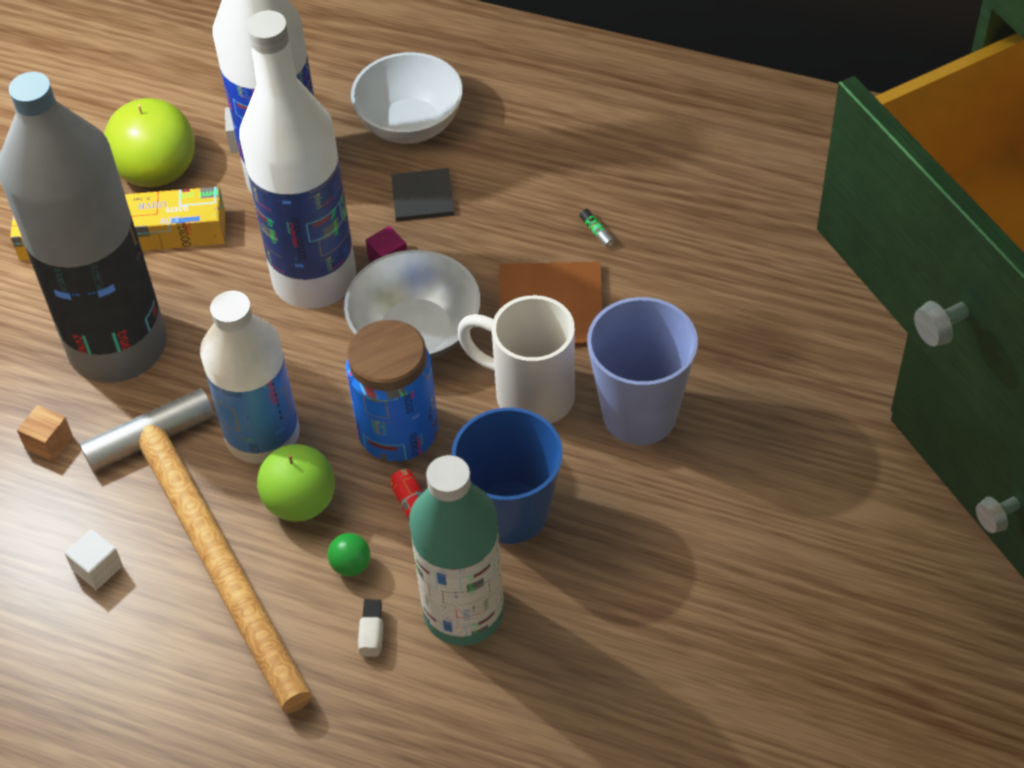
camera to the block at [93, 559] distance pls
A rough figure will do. around 1.5 metres
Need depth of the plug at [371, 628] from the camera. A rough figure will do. around 1.4 metres
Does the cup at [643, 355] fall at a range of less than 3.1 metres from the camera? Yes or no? yes
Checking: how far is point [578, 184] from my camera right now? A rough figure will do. around 1.7 metres
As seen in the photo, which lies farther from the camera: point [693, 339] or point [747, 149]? point [747, 149]
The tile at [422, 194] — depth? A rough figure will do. around 1.7 metres
